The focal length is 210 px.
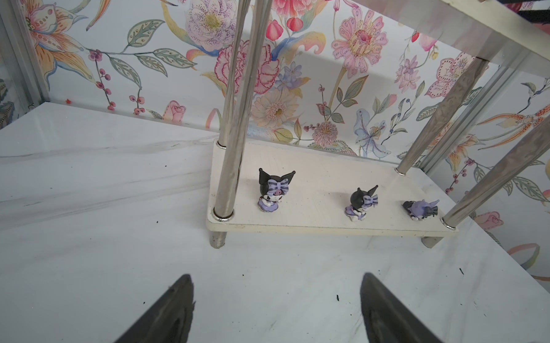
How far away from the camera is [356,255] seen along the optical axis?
386 millimetres

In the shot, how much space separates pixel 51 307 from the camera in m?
0.22

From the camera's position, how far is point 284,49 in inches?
20.37

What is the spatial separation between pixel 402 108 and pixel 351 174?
39.0cm

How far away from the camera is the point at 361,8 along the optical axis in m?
0.49

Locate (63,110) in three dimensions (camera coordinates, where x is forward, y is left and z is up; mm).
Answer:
(440, 446, 120)

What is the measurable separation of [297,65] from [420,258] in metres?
0.51

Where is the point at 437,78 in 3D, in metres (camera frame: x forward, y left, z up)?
(0.631, -0.503, 0.269)

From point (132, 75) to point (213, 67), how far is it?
188 millimetres

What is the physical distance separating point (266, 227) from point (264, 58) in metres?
0.41

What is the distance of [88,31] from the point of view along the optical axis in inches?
16.83

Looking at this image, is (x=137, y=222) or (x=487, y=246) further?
(x=487, y=246)

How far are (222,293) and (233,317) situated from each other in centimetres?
3.0

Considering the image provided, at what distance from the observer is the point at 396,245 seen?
437 millimetres

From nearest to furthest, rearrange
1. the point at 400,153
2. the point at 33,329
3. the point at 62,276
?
the point at 33,329 → the point at 62,276 → the point at 400,153

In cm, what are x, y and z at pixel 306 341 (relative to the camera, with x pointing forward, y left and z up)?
(26.1, -4.0, -19.8)

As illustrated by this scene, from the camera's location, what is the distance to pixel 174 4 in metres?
0.43

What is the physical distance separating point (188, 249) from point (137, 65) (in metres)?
0.42

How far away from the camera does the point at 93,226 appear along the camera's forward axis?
11.36 inches

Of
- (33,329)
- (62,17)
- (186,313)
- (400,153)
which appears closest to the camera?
(186,313)

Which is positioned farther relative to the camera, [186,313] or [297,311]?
[297,311]

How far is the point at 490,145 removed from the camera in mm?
654

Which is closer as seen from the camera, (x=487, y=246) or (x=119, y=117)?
(x=119, y=117)
